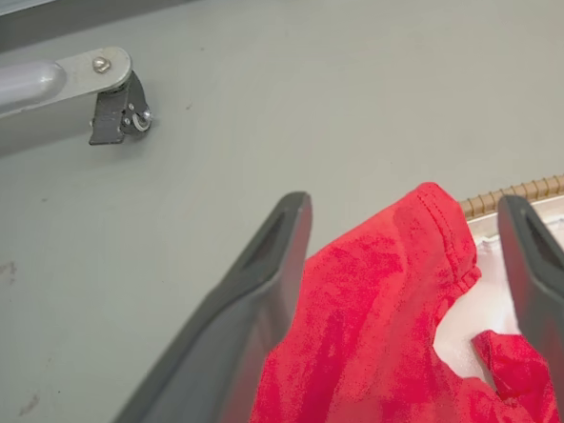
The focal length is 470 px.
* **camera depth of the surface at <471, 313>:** 11.7 in
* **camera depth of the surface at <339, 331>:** 8.3 in
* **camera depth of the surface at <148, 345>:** 16.4 in
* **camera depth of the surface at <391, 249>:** 8.4 in
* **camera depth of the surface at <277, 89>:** 19.1 in
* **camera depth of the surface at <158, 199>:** 18.4 in
